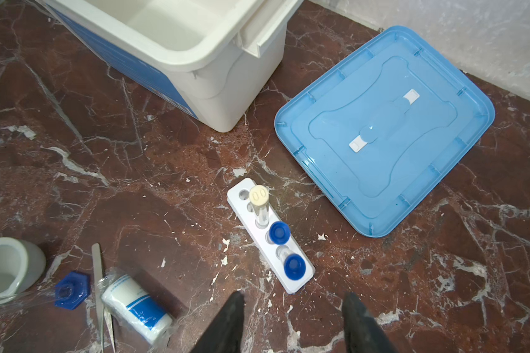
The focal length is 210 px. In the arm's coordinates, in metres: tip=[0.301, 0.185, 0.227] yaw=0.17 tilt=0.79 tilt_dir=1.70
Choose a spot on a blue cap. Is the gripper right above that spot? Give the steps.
Blue cap: pixel (295, 266)
Where the gripper would land: (282, 270)
Error right in the picture: about 0.007 m
Error up in the picture: about 0.011 m
Picture right, in the arm's axes = (cos(yaw), sin(yaw)) = (cos(0.17), sin(0.17)) = (0.986, 0.169)
Picture up, in the arm's axes = (-sin(yaw), cos(yaw)) = (-0.169, 0.986)
Move = error right * picture right + error up * picture up = 0.007 * (0.986, 0.169) + 0.011 * (-0.169, 0.986) = (0.005, 0.012) m
Goal = tip + move = (0.301, 0.185) + (0.005, 0.012) = (0.306, 0.197) m
Length of the move = sqrt(0.005^2 + 0.012^2) = 0.013 m
Lined up (within 0.02 m)? 0.013 < 0.02, so yes
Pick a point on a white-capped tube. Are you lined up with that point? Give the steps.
White-capped tube: pixel (259, 192)
Where the gripper would land: (282, 270)
Error right in the picture: about -0.020 m
Error up in the picture: about 0.061 m
Picture right, in the arm's axes = (cos(yaw), sin(yaw)) = (cos(0.17), sin(0.17)) = (0.986, 0.169)
Picture up, in the arm's axes = (-sin(yaw), cos(yaw)) = (-0.169, 0.986)
Move = error right * picture right + error up * picture up = -0.020 * (0.986, 0.169) + 0.061 * (-0.169, 0.986) = (-0.030, 0.057) m
Goal = tip + move = (0.301, 0.185) + (-0.030, 0.057) = (0.271, 0.242) m
Length of the move = sqrt((-0.030)^2 + 0.057^2) = 0.064 m
Lined up (within 0.02 m)? 0.064 >= 0.02, so no
